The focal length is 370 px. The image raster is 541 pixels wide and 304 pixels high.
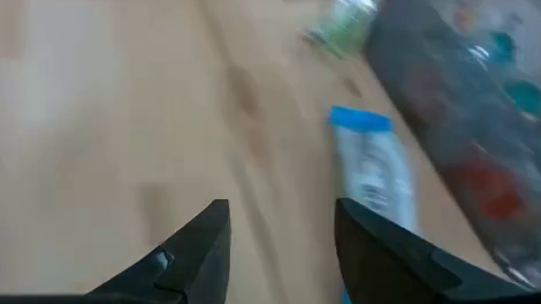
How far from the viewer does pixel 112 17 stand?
0.208 m

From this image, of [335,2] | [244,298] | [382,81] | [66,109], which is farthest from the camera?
[335,2]

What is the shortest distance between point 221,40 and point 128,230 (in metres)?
0.124

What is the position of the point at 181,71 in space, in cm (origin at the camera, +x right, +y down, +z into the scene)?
(-4.8, -4.3, 19.8)

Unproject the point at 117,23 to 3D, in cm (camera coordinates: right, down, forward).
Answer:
(-8.5, -7.2, 20.6)

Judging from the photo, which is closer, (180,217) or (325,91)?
(180,217)

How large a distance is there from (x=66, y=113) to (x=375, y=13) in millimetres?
179

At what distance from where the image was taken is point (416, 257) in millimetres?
72

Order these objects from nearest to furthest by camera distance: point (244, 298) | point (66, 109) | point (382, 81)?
point (244, 298), point (66, 109), point (382, 81)

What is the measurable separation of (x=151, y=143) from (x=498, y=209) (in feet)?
0.528

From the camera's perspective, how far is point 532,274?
0.547ft

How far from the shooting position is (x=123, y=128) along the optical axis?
171 mm

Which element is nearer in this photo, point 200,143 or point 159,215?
point 159,215

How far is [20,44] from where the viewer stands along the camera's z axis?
182 mm

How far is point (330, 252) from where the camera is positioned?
0.533 ft

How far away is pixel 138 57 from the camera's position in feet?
0.645

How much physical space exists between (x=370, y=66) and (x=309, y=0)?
6.7cm

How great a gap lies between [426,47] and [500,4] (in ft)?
0.421

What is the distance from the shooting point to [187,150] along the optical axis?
0.565 feet

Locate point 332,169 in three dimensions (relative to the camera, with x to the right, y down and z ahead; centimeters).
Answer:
(3.0, 0.9, 18.7)

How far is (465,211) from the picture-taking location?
0.625 ft

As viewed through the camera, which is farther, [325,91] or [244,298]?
[325,91]

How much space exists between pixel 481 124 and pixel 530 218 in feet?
0.144
